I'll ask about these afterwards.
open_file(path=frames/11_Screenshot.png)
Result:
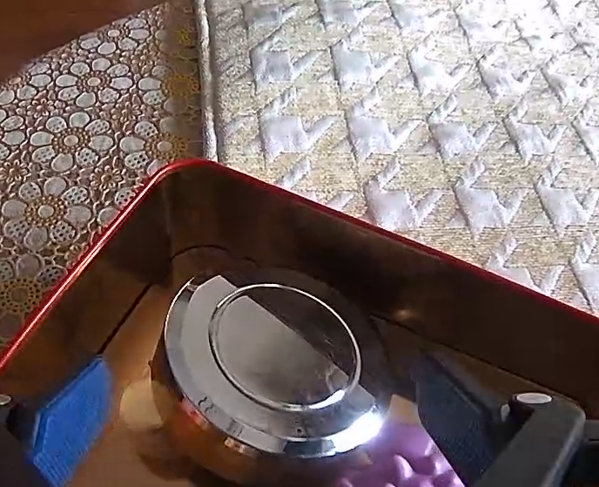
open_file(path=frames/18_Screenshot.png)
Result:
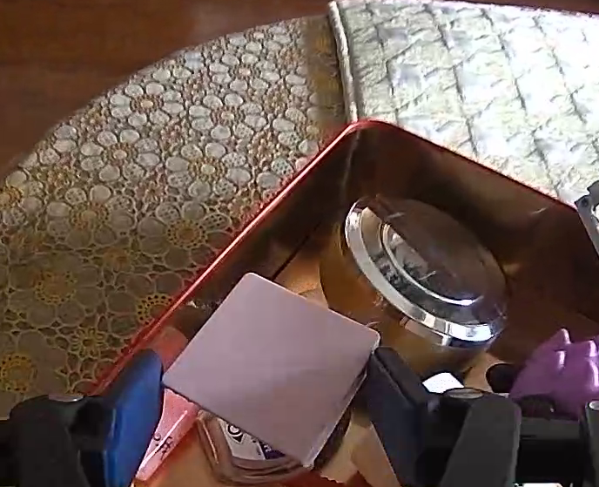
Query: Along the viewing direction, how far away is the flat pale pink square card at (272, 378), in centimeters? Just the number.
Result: 15.5
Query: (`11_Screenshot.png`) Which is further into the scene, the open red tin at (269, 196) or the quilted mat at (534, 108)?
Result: quilted mat
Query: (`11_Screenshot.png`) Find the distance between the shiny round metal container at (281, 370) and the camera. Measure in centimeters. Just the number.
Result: 19.1
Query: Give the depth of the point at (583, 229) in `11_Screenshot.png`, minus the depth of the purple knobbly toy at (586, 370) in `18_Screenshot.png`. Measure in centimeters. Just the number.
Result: 9.1
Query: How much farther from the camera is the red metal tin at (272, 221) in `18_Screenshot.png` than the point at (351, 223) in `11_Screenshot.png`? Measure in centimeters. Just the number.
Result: 3.2
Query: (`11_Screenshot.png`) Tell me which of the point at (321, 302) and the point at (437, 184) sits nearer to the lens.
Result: point at (321, 302)
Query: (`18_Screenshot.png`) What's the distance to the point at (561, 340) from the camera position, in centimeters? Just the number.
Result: 22.0
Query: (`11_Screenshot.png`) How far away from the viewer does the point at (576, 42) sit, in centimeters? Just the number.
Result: 38.7
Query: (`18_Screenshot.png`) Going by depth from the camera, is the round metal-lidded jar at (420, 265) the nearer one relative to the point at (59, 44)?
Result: yes
